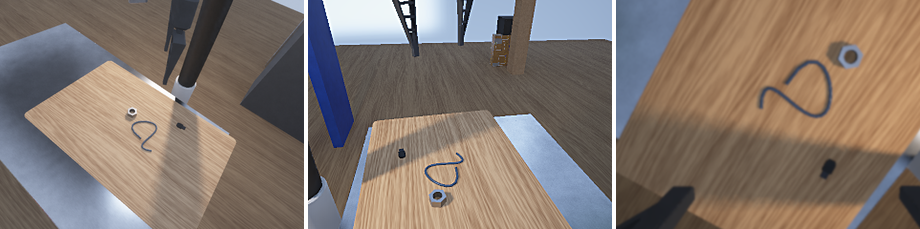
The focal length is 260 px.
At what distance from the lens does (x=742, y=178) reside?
44.9 cm

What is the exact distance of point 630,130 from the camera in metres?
0.456

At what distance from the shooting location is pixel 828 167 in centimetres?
41.5

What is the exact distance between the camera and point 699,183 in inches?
18.16

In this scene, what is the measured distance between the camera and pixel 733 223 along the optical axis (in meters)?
0.469

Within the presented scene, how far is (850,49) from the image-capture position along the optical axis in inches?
14.31

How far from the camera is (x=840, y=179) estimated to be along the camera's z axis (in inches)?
16.77

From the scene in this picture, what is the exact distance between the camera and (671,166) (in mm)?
461
